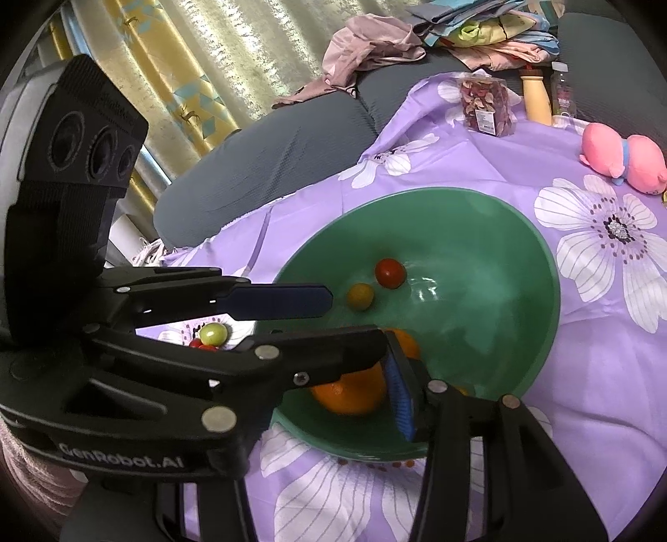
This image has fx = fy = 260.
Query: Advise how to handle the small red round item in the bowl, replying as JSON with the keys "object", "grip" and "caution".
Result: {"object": "small red round item", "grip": "close the fingers gently around its sides", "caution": "use light force, as it may be soft and could roll away"}
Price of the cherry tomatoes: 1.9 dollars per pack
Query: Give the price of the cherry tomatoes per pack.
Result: 1.9 dollars
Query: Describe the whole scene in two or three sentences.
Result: A black robotic gripper reaches over a green bowl holding a few round, fruit-like items, set on a purple cloth with white flowers. Behind it are a clear package, two bottles and a pink plush-like object. A dark grey sofa with folded fabrics on it and patterned curtains fill the background.
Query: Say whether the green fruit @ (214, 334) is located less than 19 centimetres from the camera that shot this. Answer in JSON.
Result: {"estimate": false}
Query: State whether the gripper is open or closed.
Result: The gripper is open.
